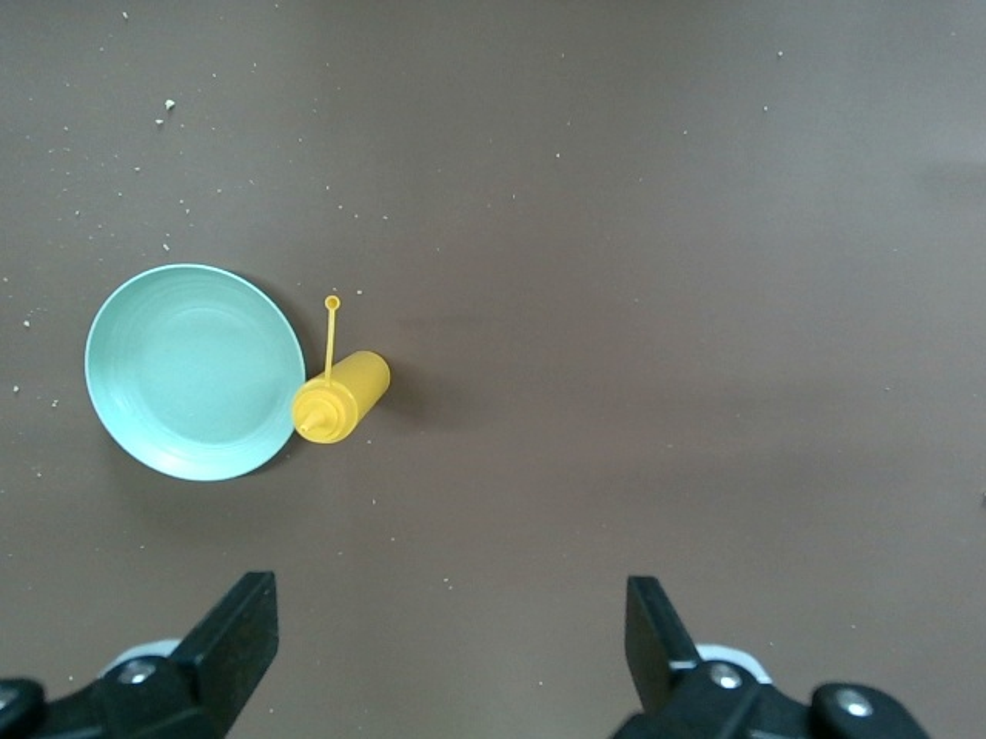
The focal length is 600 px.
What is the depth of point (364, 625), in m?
0.605
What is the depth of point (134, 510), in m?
0.582
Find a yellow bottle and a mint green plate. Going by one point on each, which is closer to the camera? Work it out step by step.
Yellow bottle: pixel (333, 401), depth ~ 40.8 cm
Mint green plate: pixel (193, 354), depth ~ 55.0 cm
Comparison: 40.8 < 55.0
Closer to the camera: yellow bottle
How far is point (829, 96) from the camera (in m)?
0.517
